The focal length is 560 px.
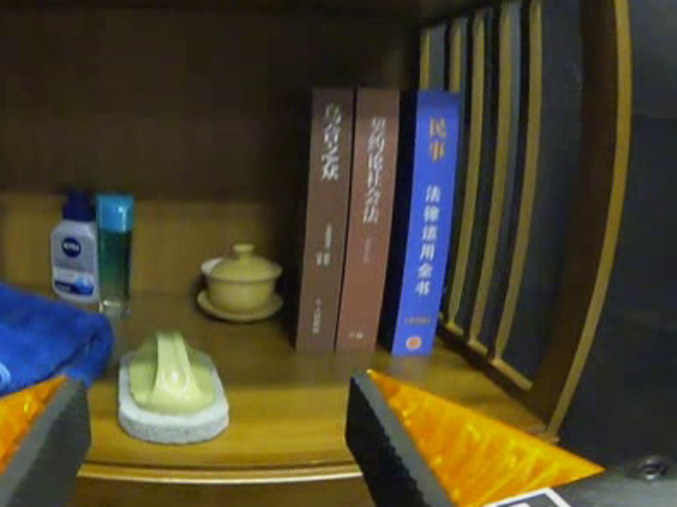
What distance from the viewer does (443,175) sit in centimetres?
45.7

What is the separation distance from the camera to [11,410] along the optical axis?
11.4 cm

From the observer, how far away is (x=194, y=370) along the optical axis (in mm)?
370

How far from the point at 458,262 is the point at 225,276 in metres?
0.22

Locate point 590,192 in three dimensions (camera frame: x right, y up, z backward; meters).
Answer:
(0.162, 0.037, -0.333)

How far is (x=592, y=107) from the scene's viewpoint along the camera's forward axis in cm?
32.6

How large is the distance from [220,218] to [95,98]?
0.665ft

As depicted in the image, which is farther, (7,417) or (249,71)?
(249,71)

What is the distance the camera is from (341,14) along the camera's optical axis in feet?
1.77

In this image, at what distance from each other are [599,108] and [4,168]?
56.9 centimetres

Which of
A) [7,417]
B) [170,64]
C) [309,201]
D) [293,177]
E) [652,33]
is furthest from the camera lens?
[652,33]

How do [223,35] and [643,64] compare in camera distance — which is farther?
[643,64]

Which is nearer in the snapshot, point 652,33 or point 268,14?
point 268,14

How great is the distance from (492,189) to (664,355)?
62.5cm

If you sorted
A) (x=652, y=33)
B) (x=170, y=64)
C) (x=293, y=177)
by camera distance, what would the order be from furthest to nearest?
(x=652, y=33) > (x=293, y=177) > (x=170, y=64)

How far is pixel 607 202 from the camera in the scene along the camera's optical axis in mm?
321

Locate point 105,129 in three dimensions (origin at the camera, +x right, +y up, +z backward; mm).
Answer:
(-245, 147, -542)

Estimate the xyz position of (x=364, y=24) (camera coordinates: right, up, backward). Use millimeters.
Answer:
(37, 287, -578)

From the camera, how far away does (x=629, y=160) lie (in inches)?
33.09

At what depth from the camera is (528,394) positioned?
15.50 inches

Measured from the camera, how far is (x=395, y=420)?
125 mm

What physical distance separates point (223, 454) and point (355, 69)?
18.43 inches

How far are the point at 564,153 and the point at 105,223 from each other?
0.77 metres
